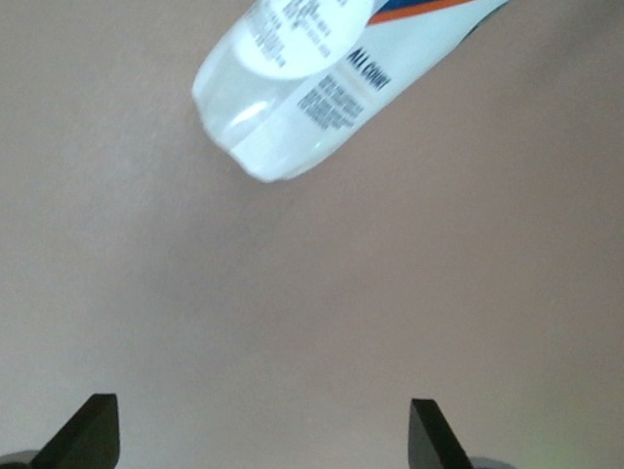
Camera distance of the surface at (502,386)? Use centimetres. It's 38.9 cm away.
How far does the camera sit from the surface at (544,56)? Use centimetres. It's 26.2 cm away.
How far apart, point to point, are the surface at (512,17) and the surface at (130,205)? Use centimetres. About 24.5 cm.
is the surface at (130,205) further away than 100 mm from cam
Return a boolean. True
